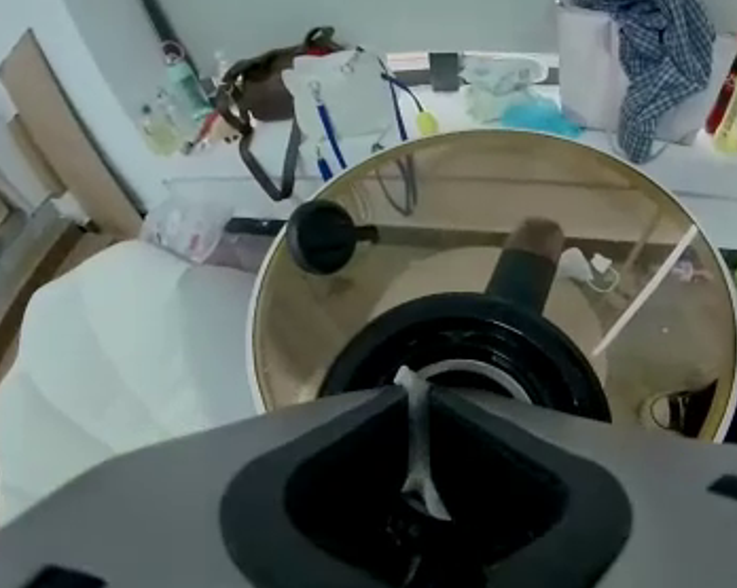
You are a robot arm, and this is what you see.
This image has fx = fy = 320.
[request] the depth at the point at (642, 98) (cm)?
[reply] 35.8 cm
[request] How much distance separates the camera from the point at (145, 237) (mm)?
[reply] 853 mm
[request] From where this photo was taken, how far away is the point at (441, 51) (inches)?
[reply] 23.9 in
